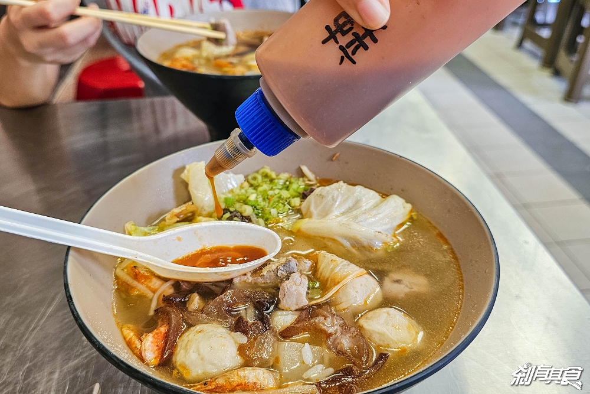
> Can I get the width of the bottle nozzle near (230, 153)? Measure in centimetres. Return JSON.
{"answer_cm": 1.3}
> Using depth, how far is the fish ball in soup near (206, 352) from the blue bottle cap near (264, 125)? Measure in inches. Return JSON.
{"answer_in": 4.4}
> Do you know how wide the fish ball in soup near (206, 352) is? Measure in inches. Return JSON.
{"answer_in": 1.3}
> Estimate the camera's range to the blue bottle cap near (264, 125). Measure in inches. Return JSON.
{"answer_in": 9.6}
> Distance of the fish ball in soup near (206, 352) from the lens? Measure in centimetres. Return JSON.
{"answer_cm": 25.3}
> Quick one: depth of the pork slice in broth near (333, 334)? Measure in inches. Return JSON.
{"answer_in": 10.5}
